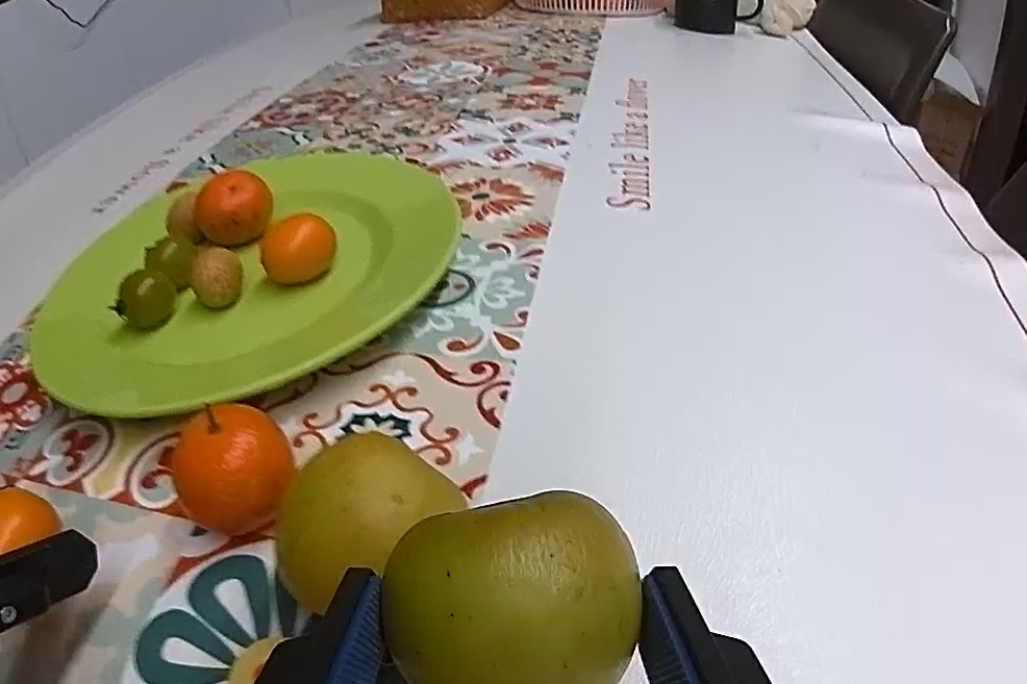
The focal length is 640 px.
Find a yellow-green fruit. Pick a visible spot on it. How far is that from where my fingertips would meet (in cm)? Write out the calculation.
Where the fingertips would meet: pixel (517, 586), depth ≈ 12.9 cm
Yellow-green fruit: pixel (510, 606), depth ≈ 9.8 cm
Forward = object depth - fingertip depth = 9.8 - 12.9 = -3.1 cm
Right of the fingertips ≈ -0.1 cm
Down from the fingertips ≈ -0.5 cm
Total distance = sqrt(forward^2 + right^2 + down^2) = sqrt((-3.1)^2 + (-0.1)^2 + (-0.5)^2) = 3.1 cm
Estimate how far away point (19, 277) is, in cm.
33.5
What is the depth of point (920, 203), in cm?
35.5
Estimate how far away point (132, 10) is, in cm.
107.3
